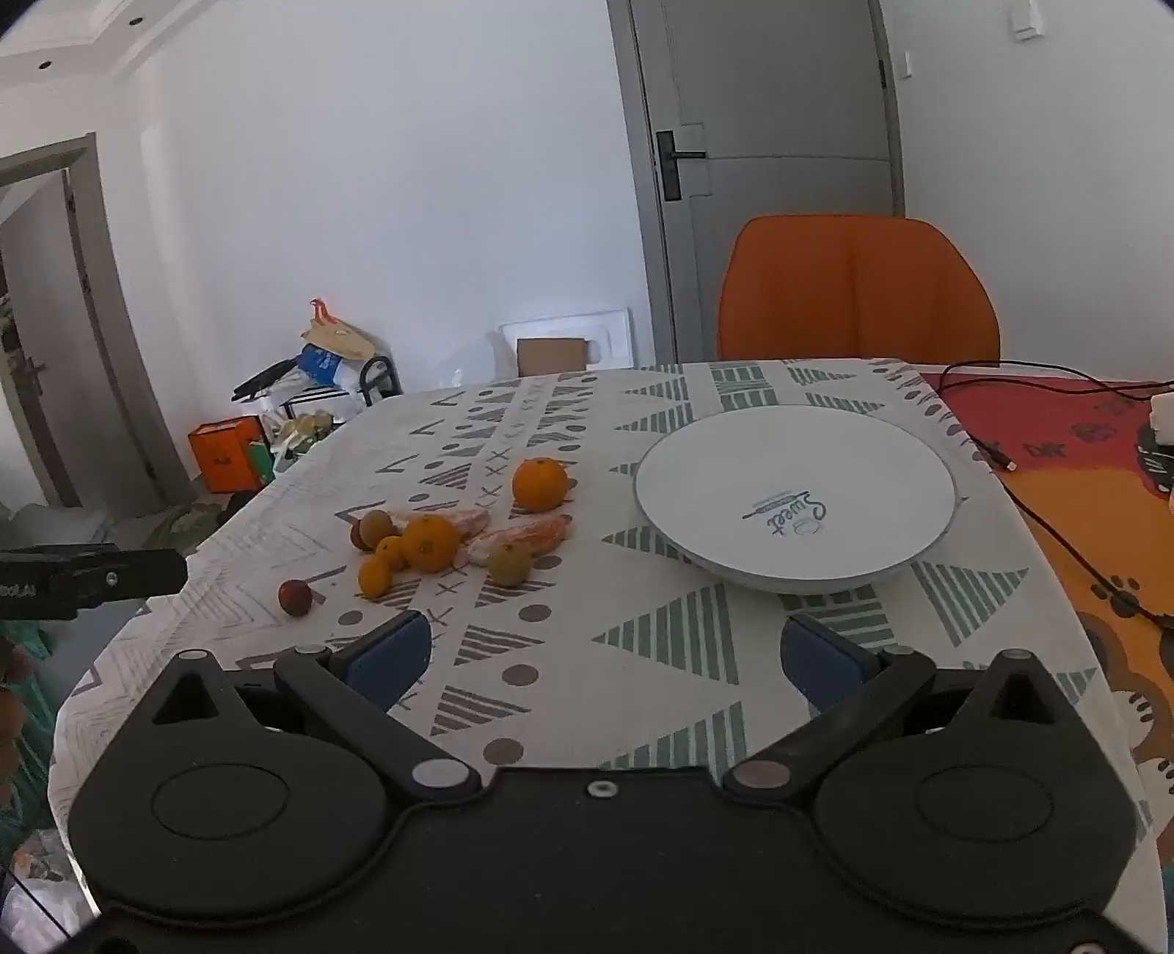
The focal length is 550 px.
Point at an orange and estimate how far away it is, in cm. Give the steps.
Location: (540, 478)
Endpoints: (512, 485), (569, 485)
Span in the image = 569 - 512 = 57 px
True span ≈ 4.2 cm
Depth = focal length · true span / span in the image = 550 · 4.2 / 57 = 40.5 cm
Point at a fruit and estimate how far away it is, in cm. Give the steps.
Location: (430, 538)
Endpoints: (430, 515), (430, 572)
Span in the image = 572 - 515 = 57 px
True span ≈ 3.8 cm
Depth = focal length · true span / span in the image = 550 · 3.8 / 57 = 36.7 cm
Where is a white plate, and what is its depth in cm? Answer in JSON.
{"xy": [797, 498], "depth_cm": 36.7}
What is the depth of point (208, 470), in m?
2.246
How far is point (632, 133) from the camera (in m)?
1.485
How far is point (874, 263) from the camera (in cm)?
77.7
